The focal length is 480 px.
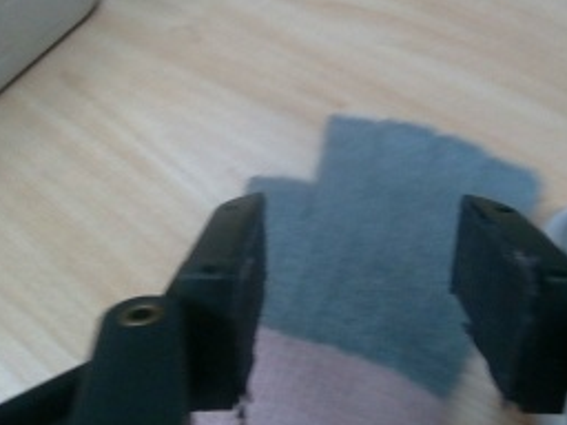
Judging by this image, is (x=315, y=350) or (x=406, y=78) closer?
(x=315, y=350)

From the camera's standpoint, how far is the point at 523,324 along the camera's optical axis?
0.235 feet

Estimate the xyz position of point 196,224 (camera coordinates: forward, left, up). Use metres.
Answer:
(0.208, 0.037, -0.005)

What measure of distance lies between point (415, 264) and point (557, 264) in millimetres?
103

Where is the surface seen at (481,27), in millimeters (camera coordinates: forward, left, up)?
(242, -103, 96)

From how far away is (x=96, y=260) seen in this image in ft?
0.675

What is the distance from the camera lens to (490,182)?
188 millimetres

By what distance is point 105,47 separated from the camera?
266 millimetres

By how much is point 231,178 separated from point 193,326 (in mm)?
147

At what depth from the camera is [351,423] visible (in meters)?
0.150

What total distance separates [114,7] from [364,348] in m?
0.238

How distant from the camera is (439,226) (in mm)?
181

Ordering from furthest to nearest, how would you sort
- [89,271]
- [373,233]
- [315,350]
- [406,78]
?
[406,78] > [89,271] > [373,233] > [315,350]

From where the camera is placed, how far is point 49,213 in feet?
0.721

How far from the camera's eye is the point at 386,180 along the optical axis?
0.194m

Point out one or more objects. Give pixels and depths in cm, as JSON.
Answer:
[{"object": "mitten", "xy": [377, 246], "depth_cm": 18.0}]

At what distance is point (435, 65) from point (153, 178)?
0.480 ft

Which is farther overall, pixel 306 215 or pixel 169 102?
pixel 169 102
